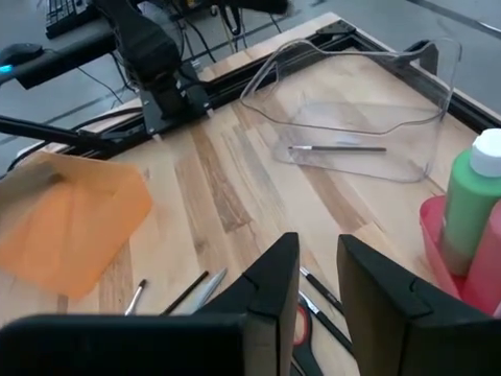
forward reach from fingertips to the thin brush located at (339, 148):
38.6 centimeters.
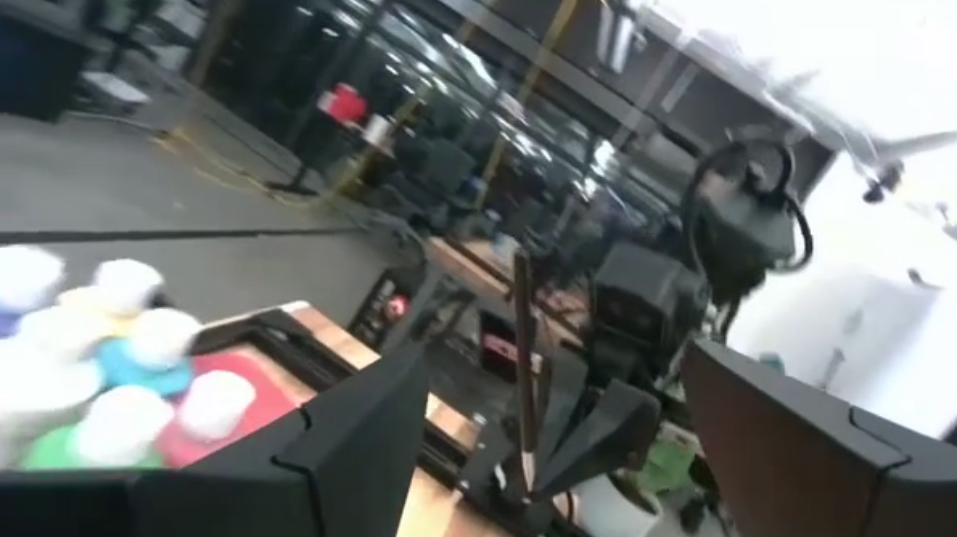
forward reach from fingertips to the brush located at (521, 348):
17.7 centimeters.
